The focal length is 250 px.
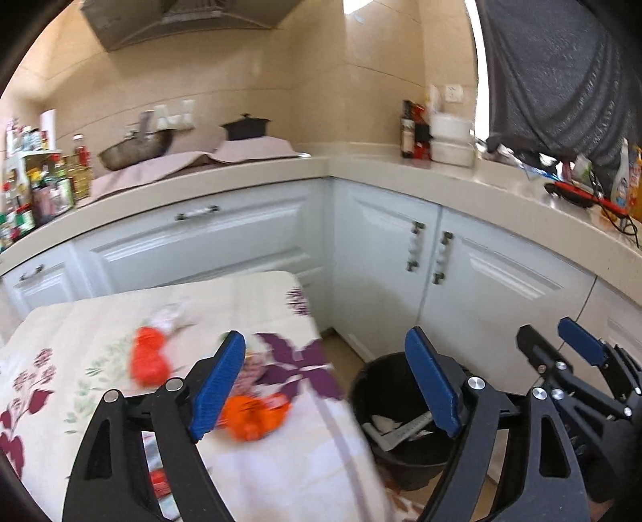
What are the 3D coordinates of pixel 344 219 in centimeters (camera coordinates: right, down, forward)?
(6.0, -15.4, 74.2)

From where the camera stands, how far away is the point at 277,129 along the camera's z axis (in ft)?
3.480

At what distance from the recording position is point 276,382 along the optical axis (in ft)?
0.767

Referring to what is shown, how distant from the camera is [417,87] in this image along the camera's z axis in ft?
2.634

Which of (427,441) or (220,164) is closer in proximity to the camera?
(427,441)

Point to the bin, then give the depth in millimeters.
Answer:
(396, 418), 469 millimeters

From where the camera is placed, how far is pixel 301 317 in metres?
0.329

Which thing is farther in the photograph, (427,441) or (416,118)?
(416,118)

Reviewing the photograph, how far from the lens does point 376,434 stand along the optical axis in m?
0.429

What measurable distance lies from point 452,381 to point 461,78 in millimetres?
1133

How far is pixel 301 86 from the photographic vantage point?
907mm

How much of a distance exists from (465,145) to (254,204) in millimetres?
752

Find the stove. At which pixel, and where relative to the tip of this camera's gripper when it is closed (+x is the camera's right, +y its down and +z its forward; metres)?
(179, 161), offset (-0.395, -0.328, 0.407)

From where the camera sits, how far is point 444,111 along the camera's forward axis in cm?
80.1

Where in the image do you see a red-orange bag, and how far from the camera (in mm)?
(149,355), 205 mm

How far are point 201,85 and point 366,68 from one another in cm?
72.8

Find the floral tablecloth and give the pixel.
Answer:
(80, 334)

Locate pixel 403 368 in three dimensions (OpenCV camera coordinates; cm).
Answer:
(16.8, 21.0, 47.7)

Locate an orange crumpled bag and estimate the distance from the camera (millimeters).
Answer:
(250, 414), 164 millimeters

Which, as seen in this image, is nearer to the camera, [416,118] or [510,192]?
[510,192]

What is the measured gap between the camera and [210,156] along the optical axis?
55.7cm

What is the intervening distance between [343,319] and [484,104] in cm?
109.2
